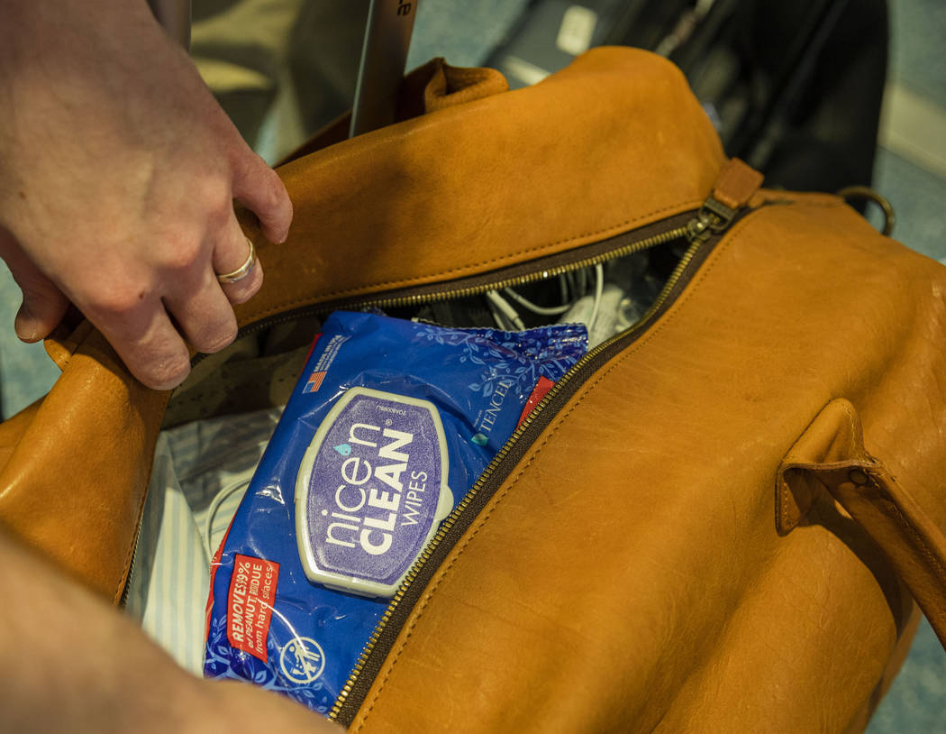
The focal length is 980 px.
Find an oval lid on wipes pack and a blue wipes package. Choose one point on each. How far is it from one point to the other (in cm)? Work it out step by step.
Oval lid on wipes pack: pixel (371, 491), depth ≈ 41.1 cm
Blue wipes package: pixel (363, 488), depth ≈ 41.1 cm
Difference across the image ≈ 0.4 cm
Depth difference = 41.1 − 41.1 = 0.0 cm
Total distance = √(difference across the image² + depth difference²) = √(0.4² + 0.0²) = 0.4 cm
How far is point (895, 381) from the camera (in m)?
0.448
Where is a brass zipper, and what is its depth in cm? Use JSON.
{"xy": [513, 440], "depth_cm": 40.5}
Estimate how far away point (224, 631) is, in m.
0.401
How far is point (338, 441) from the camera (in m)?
0.420
